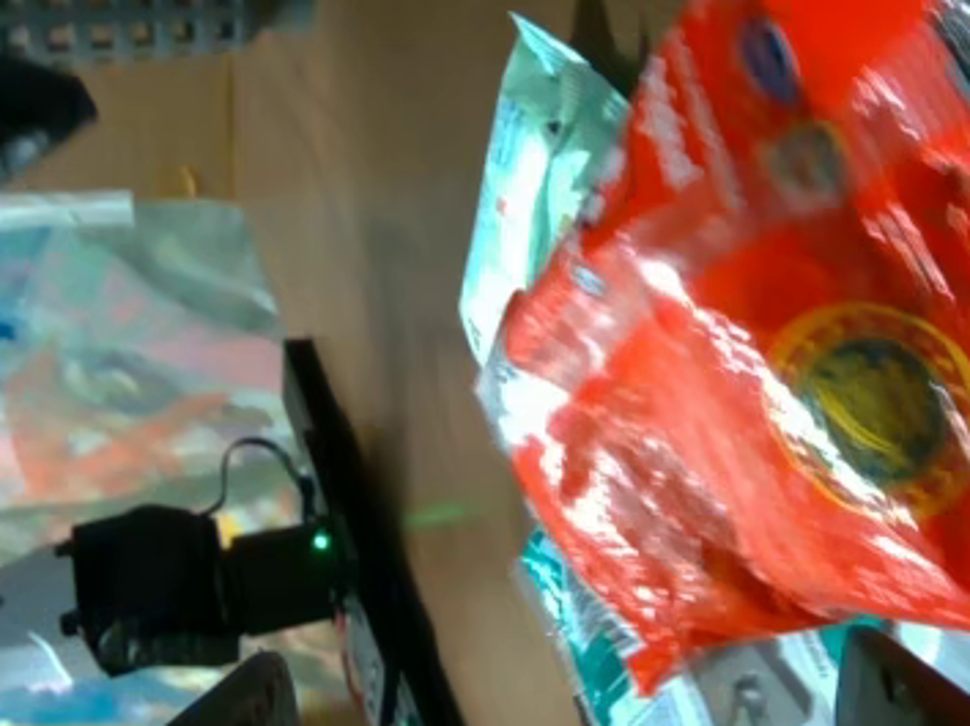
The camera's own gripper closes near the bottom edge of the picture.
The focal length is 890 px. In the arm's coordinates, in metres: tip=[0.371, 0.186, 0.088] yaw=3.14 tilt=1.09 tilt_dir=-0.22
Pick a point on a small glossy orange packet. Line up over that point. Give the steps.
Small glossy orange packet: at (853, 404)
Where the gripper would land: (904, 605)
Offset right in the picture ≈ -0.007 m
Offset up in the picture ≈ 0.028 m
Picture right, in the arm's axes = (cos(yaw), sin(yaw)) = (cos(3.14), sin(3.14)) = (-1.000, 0.002)
Picture up, in the arm's axes = (-sin(yaw), cos(yaw)) = (-0.002, -1.000)
Move = offset right × picture right + offset up × picture up = -0.007 × (-1.000, 0.002) + 0.028 × (-0.002, -1.000) = (0.007, -0.028) m
Goal = tip + move = (0.371, 0.186) + (0.007, -0.028) = (0.378, 0.158) m
Distance to move = √(0.007² + (-0.028)²) = 0.029 m
Already lined up (within 0.02 m)? 0.029 ≥ 0.02, so no
